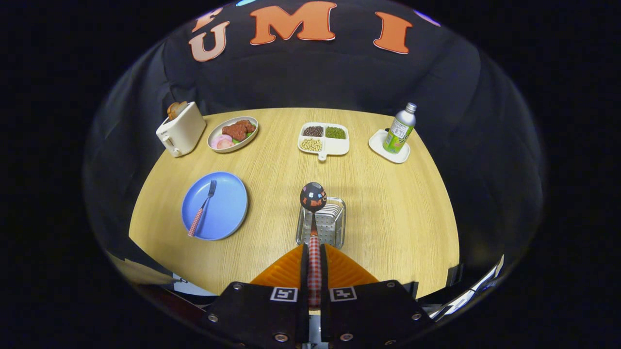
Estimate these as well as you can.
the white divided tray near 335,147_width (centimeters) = 15.6
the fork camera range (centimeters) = 38.0
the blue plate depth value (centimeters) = 33.0
